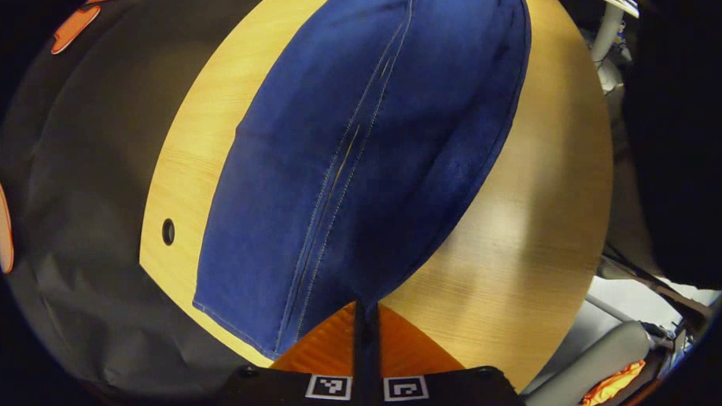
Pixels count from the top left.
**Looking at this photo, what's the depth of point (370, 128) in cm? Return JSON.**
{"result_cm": 26.0}

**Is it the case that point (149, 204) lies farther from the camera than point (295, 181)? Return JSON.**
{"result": true}

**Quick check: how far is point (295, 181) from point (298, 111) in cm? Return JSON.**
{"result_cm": 11.0}

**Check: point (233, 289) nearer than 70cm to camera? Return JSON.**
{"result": true}

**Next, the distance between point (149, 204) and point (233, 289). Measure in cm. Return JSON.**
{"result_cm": 40.6}

